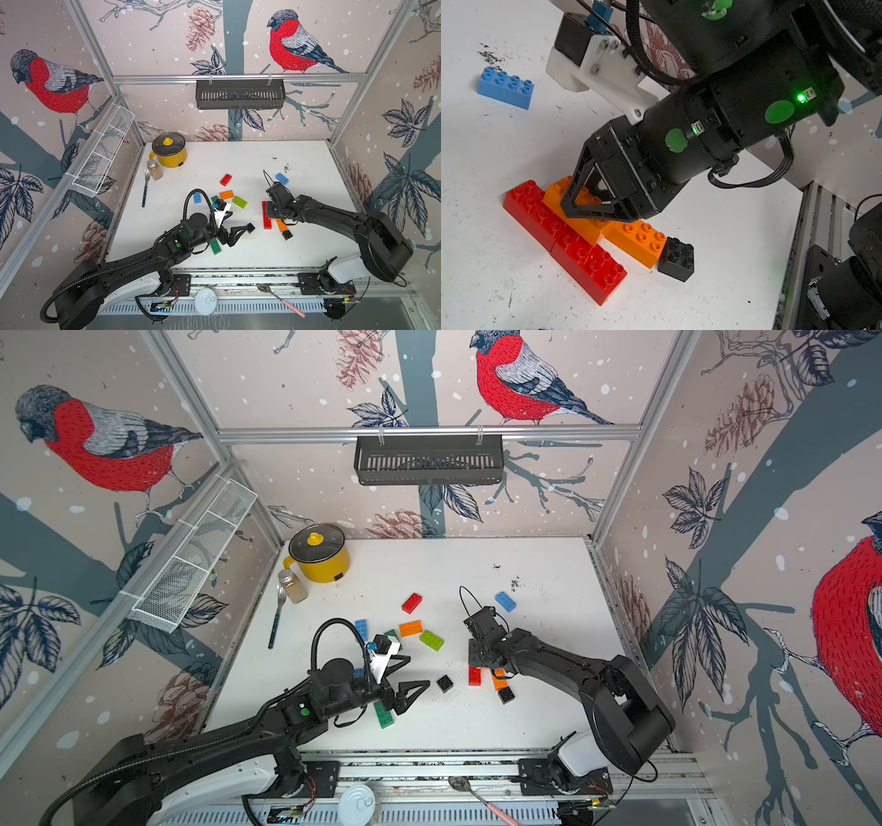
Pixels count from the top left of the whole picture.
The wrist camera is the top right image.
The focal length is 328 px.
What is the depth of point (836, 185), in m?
0.623
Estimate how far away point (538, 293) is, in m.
0.272
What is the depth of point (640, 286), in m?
0.316
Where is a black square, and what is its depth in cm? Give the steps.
Pixel: (677, 258)
Opposite edges: (671, 277), (685, 243)
Apparent size = sqrt((685 - 671)^2 + (277 - 243)^2) = 37 px
Real size: about 3.7 cm
Distance from the camera = focal length * real size / apparent size = 328 * 3.7 / 37 = 32.8 cm
